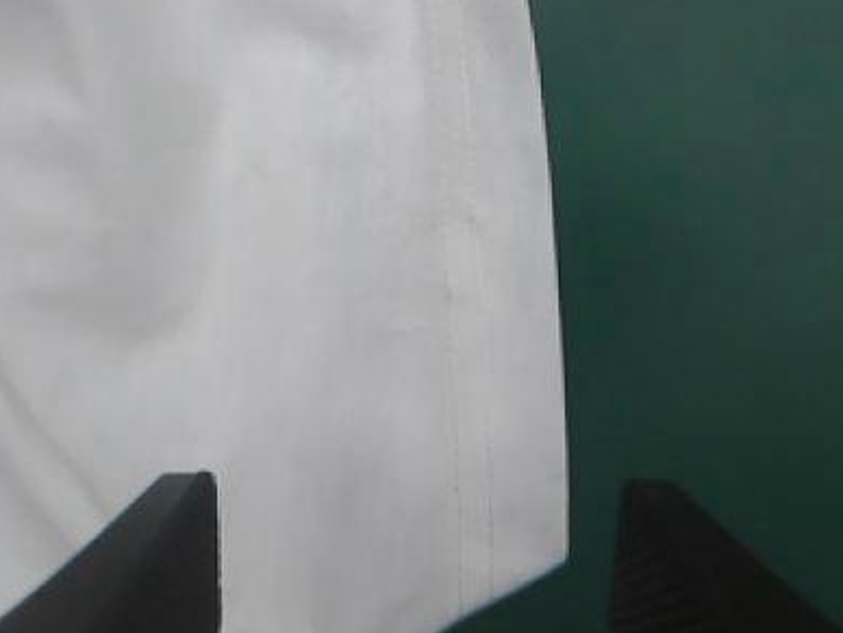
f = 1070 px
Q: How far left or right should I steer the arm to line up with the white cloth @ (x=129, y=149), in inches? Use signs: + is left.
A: 2.2
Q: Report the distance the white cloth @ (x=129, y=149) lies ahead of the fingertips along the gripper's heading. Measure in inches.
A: 4.3
